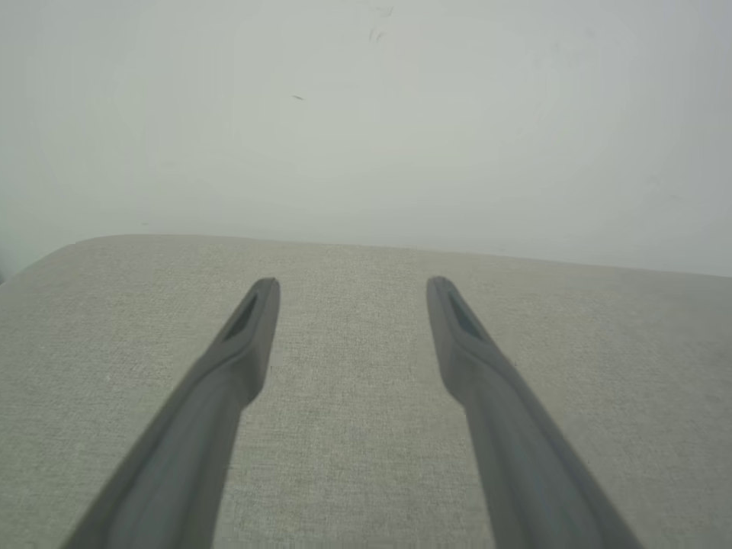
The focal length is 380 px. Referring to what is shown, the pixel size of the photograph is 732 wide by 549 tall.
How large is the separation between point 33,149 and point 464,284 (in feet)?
2.42

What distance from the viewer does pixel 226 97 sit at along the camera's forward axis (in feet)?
1.85

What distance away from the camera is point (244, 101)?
1.859 feet

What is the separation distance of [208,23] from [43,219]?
488 millimetres

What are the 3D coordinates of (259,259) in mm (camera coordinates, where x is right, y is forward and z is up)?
(-127, 448, 19)

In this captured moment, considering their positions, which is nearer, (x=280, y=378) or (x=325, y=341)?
(x=280, y=378)

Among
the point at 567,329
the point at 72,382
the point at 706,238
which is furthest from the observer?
the point at 706,238

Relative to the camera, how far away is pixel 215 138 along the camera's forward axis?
1.957 feet

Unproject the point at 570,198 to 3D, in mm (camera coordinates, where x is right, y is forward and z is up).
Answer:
(358, 642, 133)

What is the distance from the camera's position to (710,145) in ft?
1.93

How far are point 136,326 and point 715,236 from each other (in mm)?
933

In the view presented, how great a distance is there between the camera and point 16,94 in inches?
22.22

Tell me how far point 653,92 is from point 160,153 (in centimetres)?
79.5

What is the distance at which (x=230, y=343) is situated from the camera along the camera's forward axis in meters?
0.08

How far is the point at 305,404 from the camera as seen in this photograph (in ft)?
0.87

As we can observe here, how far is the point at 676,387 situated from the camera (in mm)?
303

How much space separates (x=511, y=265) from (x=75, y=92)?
27.72 inches

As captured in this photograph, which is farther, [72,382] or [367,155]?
[367,155]

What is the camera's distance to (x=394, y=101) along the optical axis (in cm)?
56.2

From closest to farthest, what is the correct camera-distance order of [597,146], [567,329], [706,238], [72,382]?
[72,382] → [567,329] → [597,146] → [706,238]

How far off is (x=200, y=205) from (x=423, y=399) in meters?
0.55

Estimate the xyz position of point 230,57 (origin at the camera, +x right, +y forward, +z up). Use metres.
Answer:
(-0.199, 0.534, 0.321)
